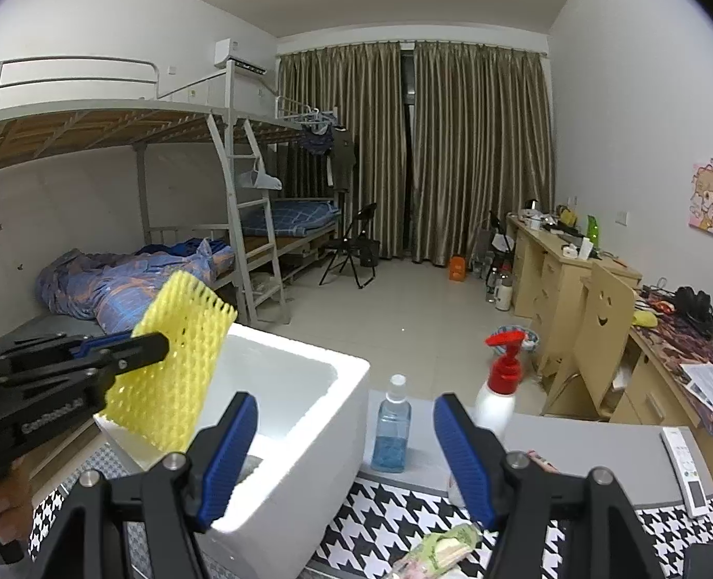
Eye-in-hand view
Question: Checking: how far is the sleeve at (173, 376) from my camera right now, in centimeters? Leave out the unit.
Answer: 16.9

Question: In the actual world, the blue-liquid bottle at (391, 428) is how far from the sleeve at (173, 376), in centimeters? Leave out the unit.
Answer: 22.2

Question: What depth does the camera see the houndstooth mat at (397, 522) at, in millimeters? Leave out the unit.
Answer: 260

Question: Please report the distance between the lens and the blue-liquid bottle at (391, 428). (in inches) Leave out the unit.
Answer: 12.0

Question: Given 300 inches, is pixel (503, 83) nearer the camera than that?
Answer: Yes

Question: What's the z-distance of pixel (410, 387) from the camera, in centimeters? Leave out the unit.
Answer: 163.3

